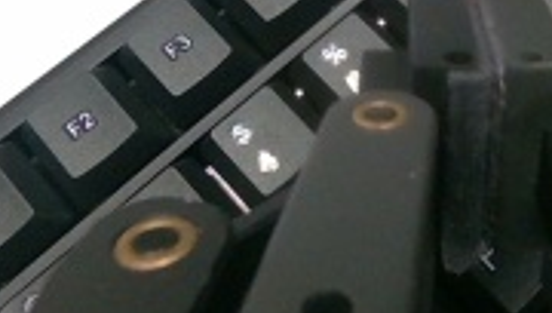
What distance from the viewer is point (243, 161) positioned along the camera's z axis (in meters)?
0.106

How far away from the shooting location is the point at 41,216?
110 mm

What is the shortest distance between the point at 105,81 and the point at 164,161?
0.65 inches

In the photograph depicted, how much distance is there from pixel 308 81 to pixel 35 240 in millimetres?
47

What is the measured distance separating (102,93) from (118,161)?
1.1 centimetres

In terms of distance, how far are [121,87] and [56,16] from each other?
3.7 cm

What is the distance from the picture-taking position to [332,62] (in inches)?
4.26

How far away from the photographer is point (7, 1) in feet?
0.476

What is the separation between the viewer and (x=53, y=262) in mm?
110

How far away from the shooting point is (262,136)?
10.7 cm

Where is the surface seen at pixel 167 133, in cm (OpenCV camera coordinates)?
(-1.7, -0.4, 11.3)

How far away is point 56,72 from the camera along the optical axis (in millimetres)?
118

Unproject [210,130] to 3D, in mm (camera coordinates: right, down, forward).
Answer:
(-10, -4, 111)

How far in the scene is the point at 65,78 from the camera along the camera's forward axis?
117 mm

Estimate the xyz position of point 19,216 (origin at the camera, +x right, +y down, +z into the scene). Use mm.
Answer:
(-37, 8, 110)

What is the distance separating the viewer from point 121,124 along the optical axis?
4.37 inches
